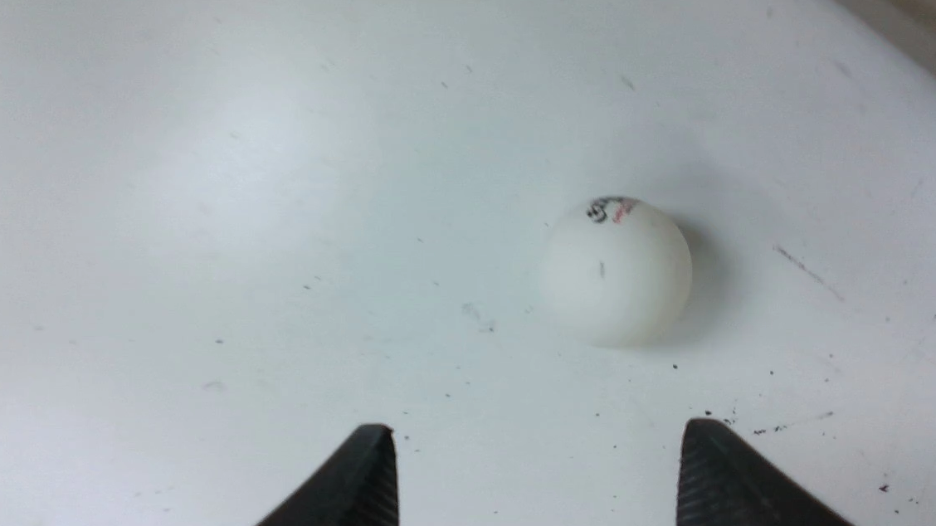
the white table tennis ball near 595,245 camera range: 18 cm
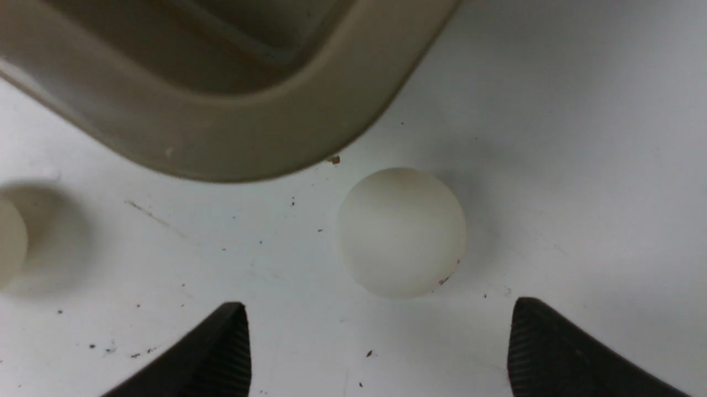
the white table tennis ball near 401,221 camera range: 18 cm
